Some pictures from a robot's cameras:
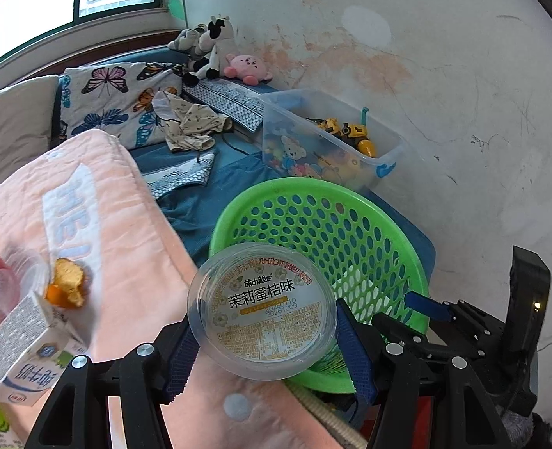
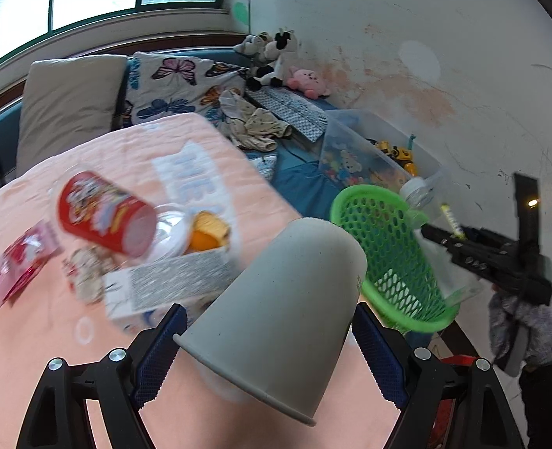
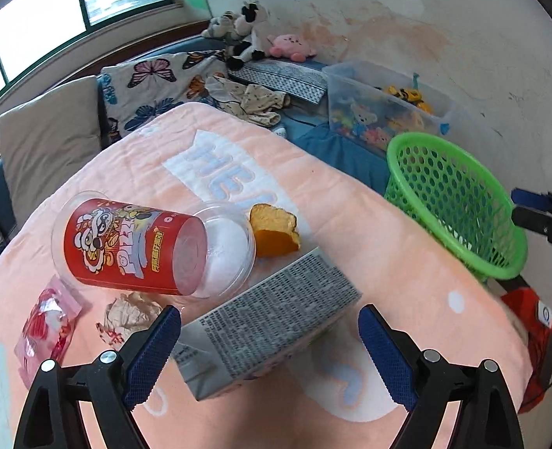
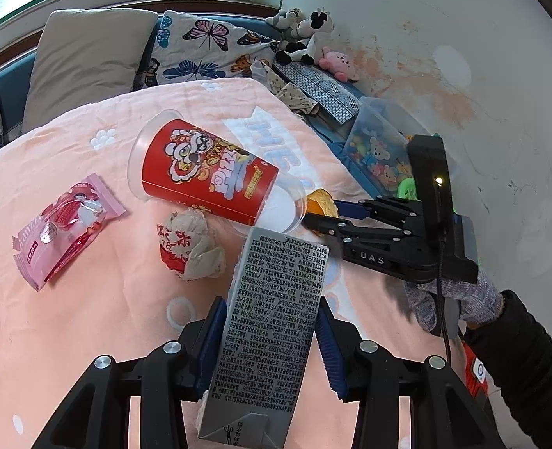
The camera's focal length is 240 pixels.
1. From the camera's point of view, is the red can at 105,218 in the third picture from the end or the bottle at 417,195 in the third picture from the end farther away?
The bottle
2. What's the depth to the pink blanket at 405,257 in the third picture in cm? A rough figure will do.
20 cm
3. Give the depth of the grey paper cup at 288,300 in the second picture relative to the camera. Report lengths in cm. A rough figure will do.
9 cm
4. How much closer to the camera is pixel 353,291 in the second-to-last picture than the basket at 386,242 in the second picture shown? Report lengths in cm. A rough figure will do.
34 cm
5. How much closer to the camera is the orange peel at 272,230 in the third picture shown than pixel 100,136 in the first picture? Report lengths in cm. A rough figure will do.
14 cm
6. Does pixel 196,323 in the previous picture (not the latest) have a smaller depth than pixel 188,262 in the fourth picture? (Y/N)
Y
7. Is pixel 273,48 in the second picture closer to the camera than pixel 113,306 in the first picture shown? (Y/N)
N
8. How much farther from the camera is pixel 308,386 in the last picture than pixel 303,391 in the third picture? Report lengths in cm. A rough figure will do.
3 cm
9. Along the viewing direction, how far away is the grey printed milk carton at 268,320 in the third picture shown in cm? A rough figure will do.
12 cm
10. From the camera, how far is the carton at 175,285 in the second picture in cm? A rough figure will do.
16 cm
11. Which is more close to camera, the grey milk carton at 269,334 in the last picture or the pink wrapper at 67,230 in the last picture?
The grey milk carton
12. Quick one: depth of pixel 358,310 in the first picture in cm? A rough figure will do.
36 cm
